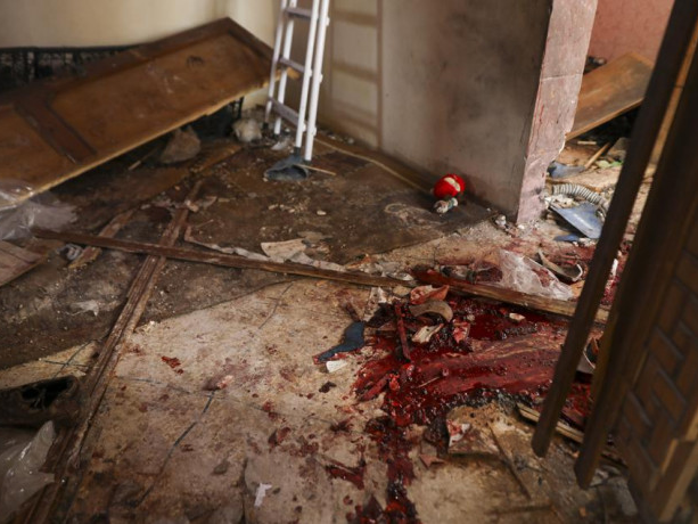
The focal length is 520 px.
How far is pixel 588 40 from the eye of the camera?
10.6ft

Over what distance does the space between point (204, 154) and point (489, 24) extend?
2.61 meters

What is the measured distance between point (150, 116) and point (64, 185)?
881 millimetres

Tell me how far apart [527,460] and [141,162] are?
3.86 metres

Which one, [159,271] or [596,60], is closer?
[159,271]

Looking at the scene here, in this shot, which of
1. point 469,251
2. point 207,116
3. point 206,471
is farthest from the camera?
point 207,116

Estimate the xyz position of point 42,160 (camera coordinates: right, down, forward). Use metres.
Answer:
(-2.23, -0.74, 3.66)

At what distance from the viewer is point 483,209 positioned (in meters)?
3.76

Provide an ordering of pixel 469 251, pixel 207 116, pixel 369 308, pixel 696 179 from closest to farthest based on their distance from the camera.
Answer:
pixel 696 179
pixel 369 308
pixel 469 251
pixel 207 116

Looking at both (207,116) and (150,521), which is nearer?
(150,521)

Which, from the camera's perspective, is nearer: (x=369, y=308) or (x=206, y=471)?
(x=206, y=471)

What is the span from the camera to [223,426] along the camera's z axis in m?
2.07

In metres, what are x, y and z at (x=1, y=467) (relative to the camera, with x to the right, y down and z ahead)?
(-1.23, 0.73, 1.78)

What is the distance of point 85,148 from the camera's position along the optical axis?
12.5 ft

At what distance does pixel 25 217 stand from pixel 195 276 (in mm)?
1341

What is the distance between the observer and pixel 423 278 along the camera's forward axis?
297 centimetres

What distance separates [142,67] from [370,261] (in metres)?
2.87

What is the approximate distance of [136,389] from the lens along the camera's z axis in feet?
7.34

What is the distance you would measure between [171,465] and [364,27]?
12.5 feet

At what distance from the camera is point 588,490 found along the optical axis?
1835mm

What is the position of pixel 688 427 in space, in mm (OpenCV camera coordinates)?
(788, 386, 1243)

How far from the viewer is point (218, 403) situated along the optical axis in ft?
7.13

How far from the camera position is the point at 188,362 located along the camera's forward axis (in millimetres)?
2403
